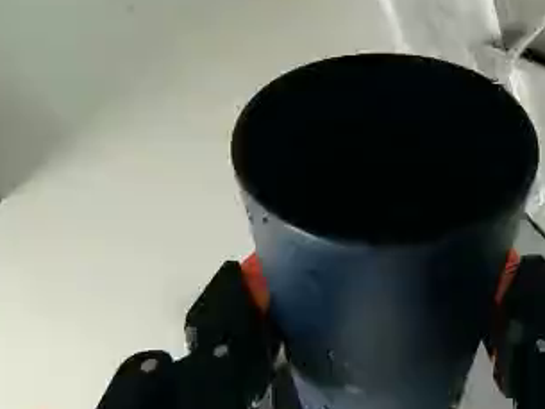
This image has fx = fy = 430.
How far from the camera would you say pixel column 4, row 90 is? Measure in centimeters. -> ~44.7 cm
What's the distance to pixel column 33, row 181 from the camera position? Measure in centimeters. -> ~49.9 cm
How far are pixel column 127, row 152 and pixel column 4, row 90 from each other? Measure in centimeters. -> ~11.2 cm
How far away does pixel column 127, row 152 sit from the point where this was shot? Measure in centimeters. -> ~48.3 cm
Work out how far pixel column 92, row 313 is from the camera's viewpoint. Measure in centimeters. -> ~60.1 cm
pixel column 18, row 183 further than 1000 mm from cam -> no
